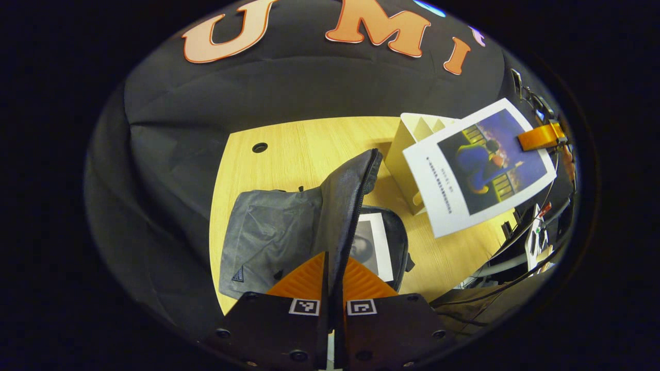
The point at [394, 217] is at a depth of 32.5cm.
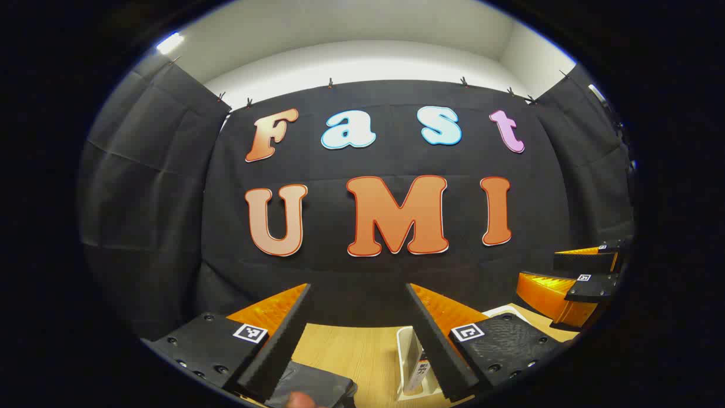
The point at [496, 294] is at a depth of 55.0cm.
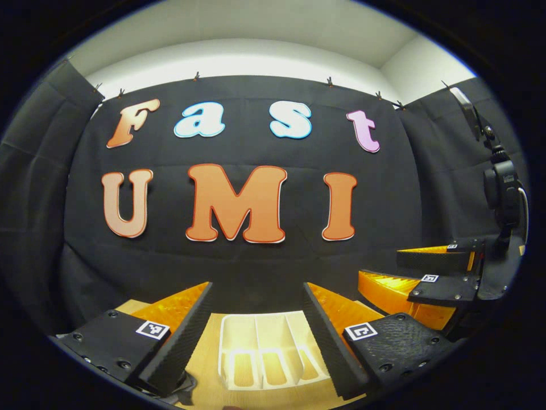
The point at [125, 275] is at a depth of 47.1cm.
